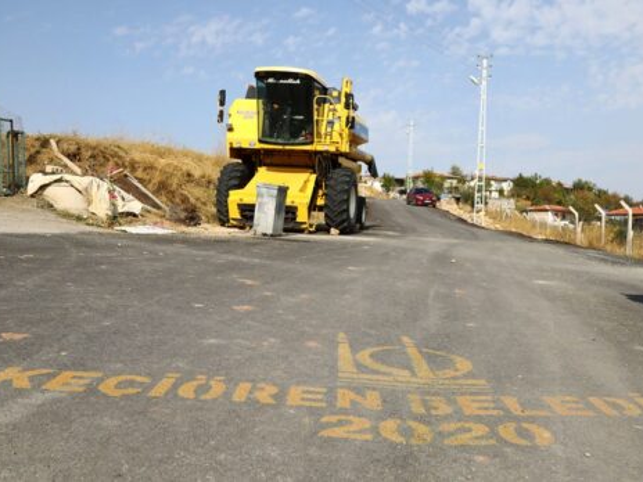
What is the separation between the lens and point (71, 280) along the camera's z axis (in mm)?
7489

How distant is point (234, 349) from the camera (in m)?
5.06

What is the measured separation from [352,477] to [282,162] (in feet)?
53.1

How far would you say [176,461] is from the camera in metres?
3.08

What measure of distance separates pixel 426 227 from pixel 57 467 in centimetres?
2532

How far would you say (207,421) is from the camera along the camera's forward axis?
3.58 m

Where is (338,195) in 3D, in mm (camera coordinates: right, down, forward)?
(476, -1195, 17878)

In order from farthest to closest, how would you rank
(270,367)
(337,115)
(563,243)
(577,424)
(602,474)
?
(563,243)
(337,115)
(270,367)
(577,424)
(602,474)

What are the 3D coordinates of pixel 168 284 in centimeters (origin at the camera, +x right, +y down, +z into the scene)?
(-168, 48, 767)

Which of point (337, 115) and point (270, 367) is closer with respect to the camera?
point (270, 367)

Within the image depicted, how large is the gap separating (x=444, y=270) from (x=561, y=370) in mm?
5929

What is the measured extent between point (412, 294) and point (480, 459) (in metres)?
4.85

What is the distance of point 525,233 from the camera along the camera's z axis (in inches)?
1190

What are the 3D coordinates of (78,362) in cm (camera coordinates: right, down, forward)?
(-156, 78, 454)

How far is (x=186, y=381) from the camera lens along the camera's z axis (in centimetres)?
424

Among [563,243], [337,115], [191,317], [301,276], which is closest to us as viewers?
[191,317]

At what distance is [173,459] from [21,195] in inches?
645

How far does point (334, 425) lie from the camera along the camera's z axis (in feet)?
11.8

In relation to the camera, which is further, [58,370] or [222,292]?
[222,292]

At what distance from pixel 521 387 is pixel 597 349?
1.53 m

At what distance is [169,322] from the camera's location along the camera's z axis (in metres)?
5.83

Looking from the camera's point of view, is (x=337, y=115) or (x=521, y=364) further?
(x=337, y=115)

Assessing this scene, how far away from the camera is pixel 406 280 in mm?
9231
